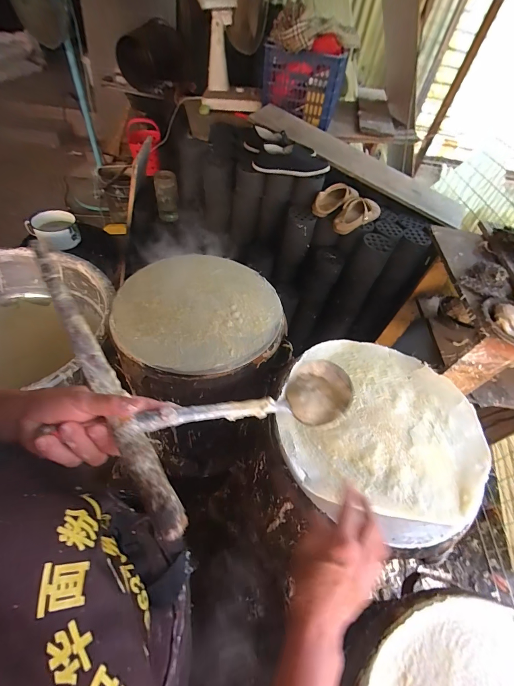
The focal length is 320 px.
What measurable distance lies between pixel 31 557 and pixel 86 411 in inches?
4.59

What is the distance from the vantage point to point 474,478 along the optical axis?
52.5cm

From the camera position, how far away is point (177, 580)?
1.204 feet

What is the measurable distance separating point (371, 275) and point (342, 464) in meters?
0.74

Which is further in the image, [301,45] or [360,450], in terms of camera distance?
[301,45]

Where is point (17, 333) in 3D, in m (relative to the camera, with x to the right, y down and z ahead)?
(-0.818, -0.031, 1.086)

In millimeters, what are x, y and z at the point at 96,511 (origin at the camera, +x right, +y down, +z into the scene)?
(-142, 149, 280)

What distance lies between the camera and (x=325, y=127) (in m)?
1.41

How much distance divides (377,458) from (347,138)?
4.916ft

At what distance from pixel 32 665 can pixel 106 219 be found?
2.31 metres

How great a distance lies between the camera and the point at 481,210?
1.50 meters

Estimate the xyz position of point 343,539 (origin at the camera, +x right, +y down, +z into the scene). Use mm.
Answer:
(87, 197, 318)

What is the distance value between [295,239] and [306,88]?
0.69 metres

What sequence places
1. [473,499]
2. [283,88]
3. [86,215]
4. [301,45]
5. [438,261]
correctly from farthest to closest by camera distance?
[86,215], [283,88], [301,45], [438,261], [473,499]

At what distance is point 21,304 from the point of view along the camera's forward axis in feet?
3.37

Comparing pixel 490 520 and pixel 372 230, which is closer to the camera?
pixel 372 230

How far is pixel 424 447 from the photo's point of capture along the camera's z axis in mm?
550

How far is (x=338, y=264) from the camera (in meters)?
1.06

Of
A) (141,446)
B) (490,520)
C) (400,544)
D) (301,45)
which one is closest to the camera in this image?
(141,446)

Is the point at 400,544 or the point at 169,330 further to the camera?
the point at 169,330

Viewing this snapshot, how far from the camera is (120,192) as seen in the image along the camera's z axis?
6.136ft

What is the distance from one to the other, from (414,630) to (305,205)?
1093mm

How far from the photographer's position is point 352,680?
14.92 inches
